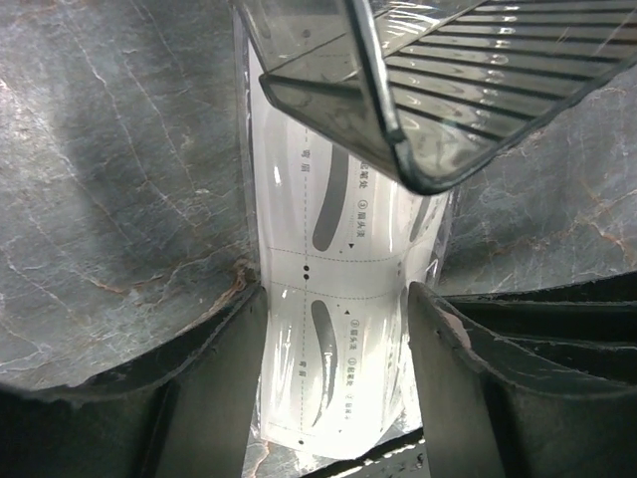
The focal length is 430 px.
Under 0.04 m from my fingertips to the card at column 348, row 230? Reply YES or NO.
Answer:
YES
